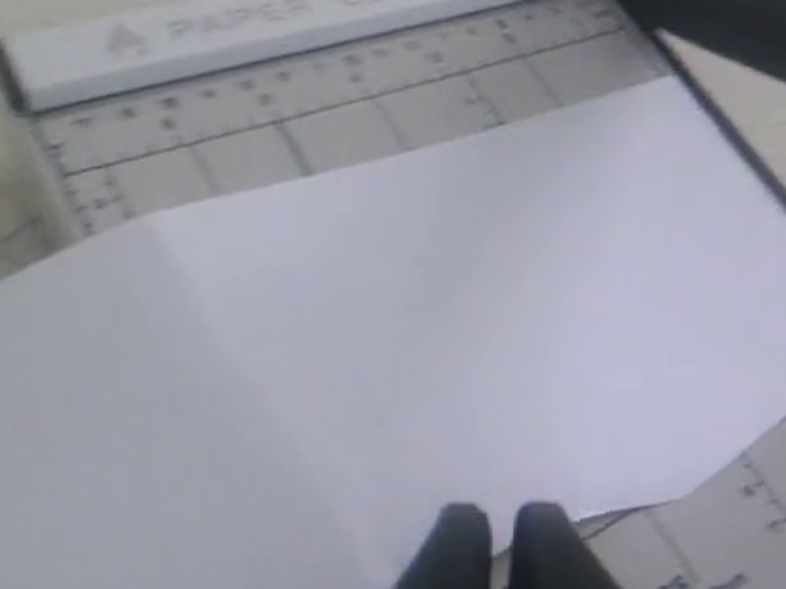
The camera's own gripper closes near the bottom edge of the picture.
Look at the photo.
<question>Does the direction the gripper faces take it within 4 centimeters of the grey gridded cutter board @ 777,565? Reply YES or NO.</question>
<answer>NO</answer>
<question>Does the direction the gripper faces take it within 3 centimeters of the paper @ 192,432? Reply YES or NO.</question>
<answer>NO</answer>
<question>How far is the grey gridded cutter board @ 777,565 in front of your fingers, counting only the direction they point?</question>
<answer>7.2 centimeters</answer>
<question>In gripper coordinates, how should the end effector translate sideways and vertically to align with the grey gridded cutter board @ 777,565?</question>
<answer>6.2 centimeters right, 4.5 centimeters down</answer>
